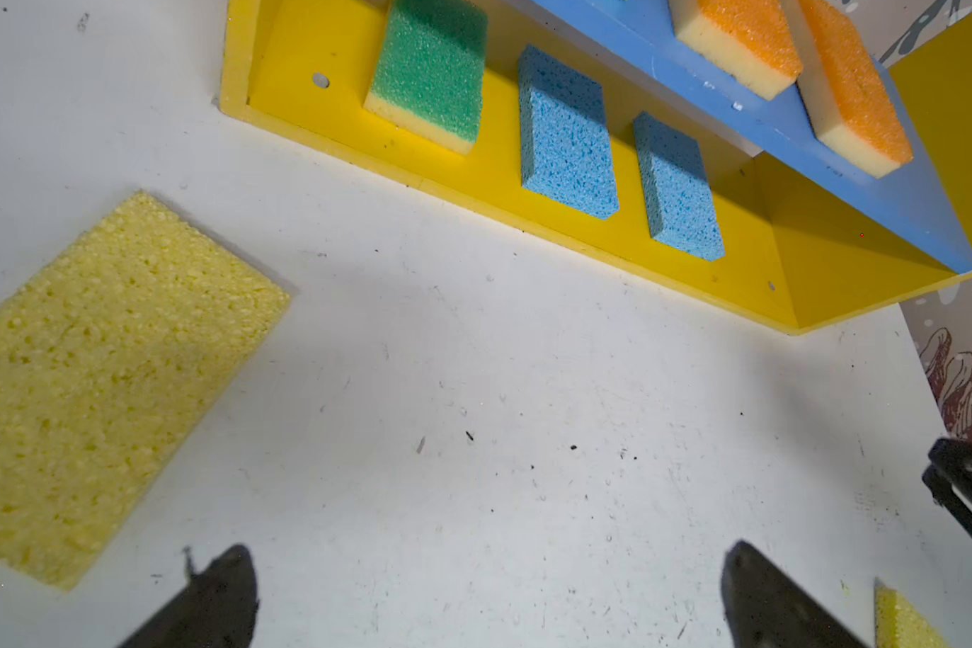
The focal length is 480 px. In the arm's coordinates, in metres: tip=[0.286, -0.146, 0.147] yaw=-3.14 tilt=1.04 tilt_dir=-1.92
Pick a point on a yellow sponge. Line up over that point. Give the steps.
Yellow sponge: pixel (15, 447)
Spot straight below the gripper: (314, 564)
Error right in the image ≈ -0.104 m
Error up in the image ≈ 0.032 m
Image right, in the arm's axes = (cos(yaw), sin(yaw)) = (cos(-3.14), sin(-3.14)) = (-1.000, -0.002)
Image up, in the arm's axes = (-sin(yaw), cos(yaw)) = (0.002, -1.000)
Move = error right * image right + error up * image up = -0.104 * (-1.000, -0.002) + 0.032 * (0.002, -1.000) = (0.104, -0.032) m
Goal = tip + move = (0.286, -0.146) + (0.104, -0.032) = (0.390, -0.178) m
Length of the move = sqrt(0.104^2 + (-0.032)^2) = 0.109 m
Already lined up (within 0.02 m)? 0.109 >= 0.02, so no
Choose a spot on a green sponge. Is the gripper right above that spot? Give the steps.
Green sponge: pixel (430, 66)
Spot straight below the gripper: (314, 564)
Error right in the image ≈ 0.022 m
Error up in the image ≈ 0.257 m
Image right, in the arm's axes = (cos(yaw), sin(yaw)) = (cos(-3.14), sin(-3.14)) = (-1.000, -0.002)
Image up, in the arm's axes = (-sin(yaw), cos(yaw)) = (0.002, -1.000)
Move = error right * image right + error up * image up = 0.022 * (-1.000, -0.002) + 0.257 * (0.002, -1.000) = (-0.021, -0.257) m
Goal = tip + move = (0.286, -0.146) + (-0.021, -0.257) = (0.265, -0.403) m
Length of the move = sqrt((-0.021)^2 + (-0.257)^2) = 0.258 m
Lined up (within 0.02 m)? 0.258 >= 0.02, so no
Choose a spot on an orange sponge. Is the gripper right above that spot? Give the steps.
Orange sponge: pixel (855, 122)
Spot straight below the gripper: (314, 564)
Error right in the image ≈ 0.221 m
Error up in the image ≈ 0.200 m
Image right, in the arm's axes = (cos(yaw), sin(yaw)) = (cos(-3.14), sin(-3.14)) = (-1.000, -0.002)
Image up, in the arm's axes = (-sin(yaw), cos(yaw)) = (0.002, -1.000)
Move = error right * image right + error up * image up = 0.221 * (-1.000, -0.002) + 0.200 * (0.002, -1.000) = (-0.221, -0.200) m
Goal = tip + move = (0.286, -0.146) + (-0.221, -0.200) = (0.065, -0.346) m
Length of the move = sqrt((-0.221)^2 + (-0.200)^2) = 0.298 m
Lined up (within 0.02 m)? 0.298 >= 0.02, so no
